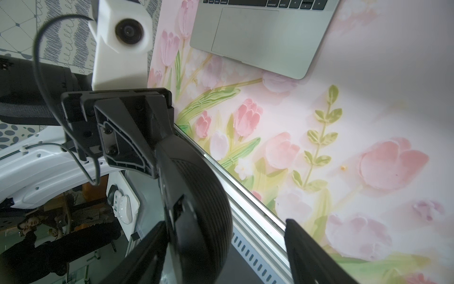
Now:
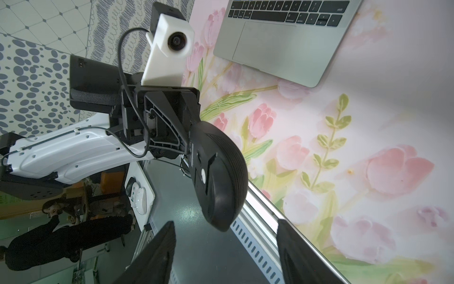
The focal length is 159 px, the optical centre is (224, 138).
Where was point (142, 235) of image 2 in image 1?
[130, 244]
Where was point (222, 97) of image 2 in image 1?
[204, 94]
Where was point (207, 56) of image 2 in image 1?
[184, 48]
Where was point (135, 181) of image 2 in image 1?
[117, 189]
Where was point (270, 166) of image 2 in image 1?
[260, 165]
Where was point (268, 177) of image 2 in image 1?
[258, 178]
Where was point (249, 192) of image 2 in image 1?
[239, 194]
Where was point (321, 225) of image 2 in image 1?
[316, 224]
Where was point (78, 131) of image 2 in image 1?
[26, 150]
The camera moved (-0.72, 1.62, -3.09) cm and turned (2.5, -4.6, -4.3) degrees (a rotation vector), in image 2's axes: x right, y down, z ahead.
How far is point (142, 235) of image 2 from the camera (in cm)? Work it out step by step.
In image 1: (130, 244)
Lens distortion: small, but non-square pixels can throw off triangulation
Depth ≈ 73.4 cm
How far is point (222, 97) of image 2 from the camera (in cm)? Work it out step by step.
In image 1: (204, 94)
Lens distortion: small
Without the rotation = (204, 94) rotated by (-2.5, 4.6, 4.3) degrees = (220, 101)
Shift in y = 101 - 97 = 4 px, too small to triangulate
Depth ≈ 44.3 cm
